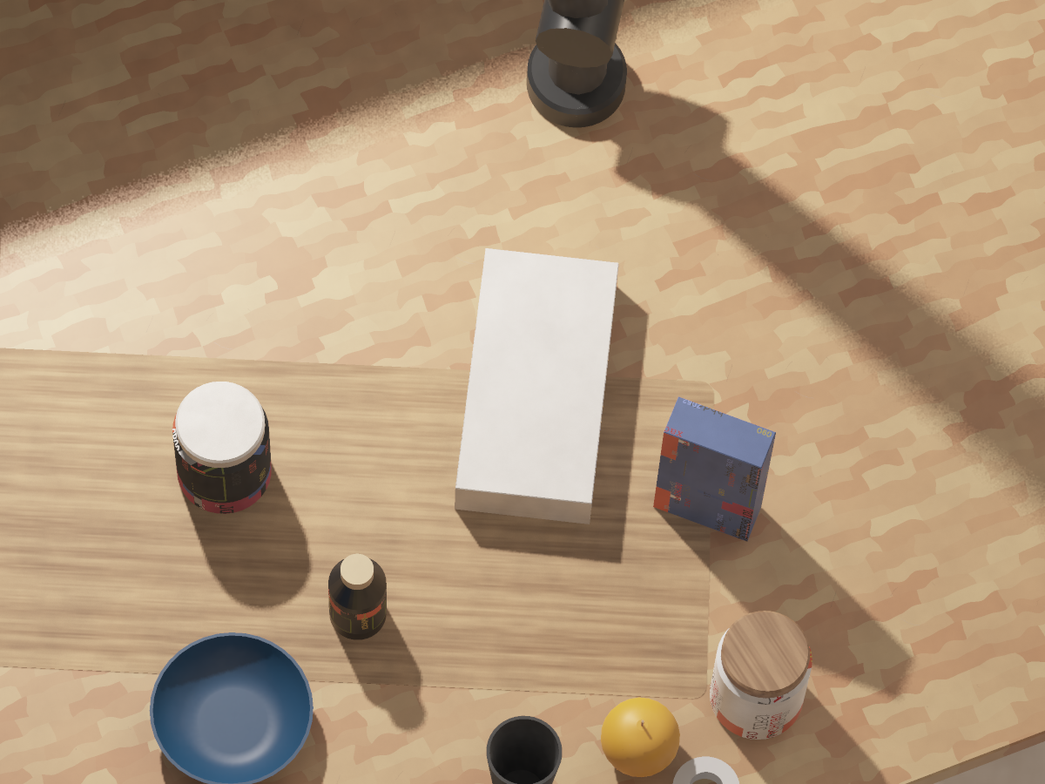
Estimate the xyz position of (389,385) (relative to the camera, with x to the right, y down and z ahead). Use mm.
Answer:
(-125, -6, 4254)

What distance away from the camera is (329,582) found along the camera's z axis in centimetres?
408.8

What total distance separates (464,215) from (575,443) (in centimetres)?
28.4

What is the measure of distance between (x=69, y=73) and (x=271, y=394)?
1.296ft

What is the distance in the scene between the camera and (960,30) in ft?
14.518

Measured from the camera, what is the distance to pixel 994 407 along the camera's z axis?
13.986ft

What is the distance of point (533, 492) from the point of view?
415.9 cm

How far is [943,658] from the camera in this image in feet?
13.644

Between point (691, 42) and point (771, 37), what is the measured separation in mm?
80

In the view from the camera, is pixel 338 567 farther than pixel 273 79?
No

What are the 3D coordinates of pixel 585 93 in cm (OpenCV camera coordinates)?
(6.1, -28.8, 434.7)

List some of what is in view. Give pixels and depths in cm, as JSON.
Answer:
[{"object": "box", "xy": [536, 386], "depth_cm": 420.2}, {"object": "jar", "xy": [760, 675], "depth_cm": 401.9}]

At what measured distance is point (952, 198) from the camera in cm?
435.1

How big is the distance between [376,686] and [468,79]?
63.3cm

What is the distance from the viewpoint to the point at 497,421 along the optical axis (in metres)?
4.187

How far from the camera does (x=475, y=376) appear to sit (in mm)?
4204

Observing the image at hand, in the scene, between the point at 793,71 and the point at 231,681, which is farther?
the point at 793,71
